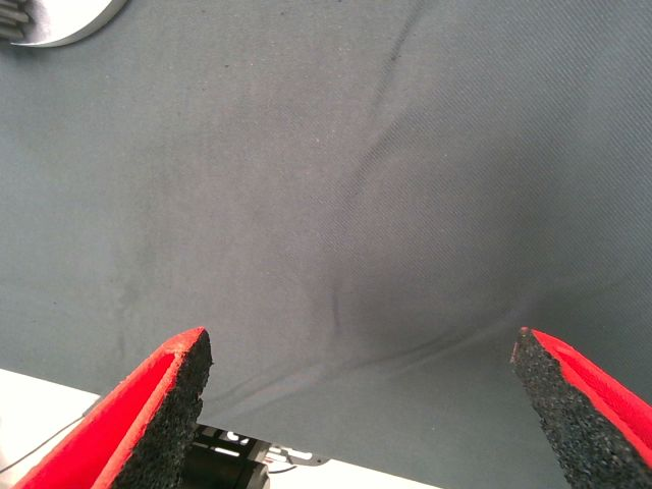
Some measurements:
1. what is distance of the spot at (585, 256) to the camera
The depth is 16.5 centimeters.
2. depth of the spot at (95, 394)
23.6 centimeters.
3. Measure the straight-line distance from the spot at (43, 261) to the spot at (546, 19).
Roughly 26.2 centimeters.
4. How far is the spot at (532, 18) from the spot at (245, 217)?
Around 14.1 centimeters, point to point.
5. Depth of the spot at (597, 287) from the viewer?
Its depth is about 16.8 centimeters.
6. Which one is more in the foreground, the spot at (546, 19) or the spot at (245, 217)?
The spot at (546, 19) is nearer.
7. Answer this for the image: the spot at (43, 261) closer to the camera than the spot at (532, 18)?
no
